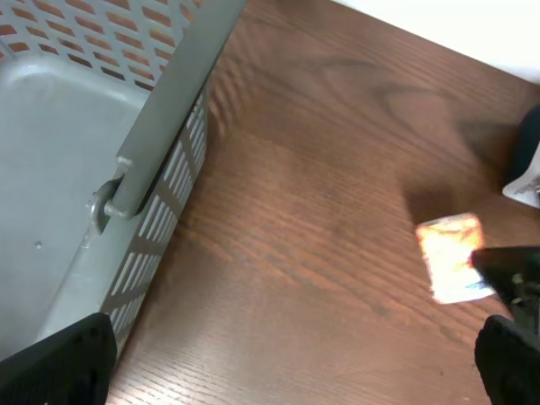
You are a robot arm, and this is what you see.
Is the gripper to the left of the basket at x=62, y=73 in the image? No
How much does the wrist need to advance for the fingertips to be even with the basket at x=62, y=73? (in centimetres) 35.5 cm
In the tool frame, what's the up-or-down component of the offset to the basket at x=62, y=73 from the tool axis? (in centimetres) 1.8 cm up
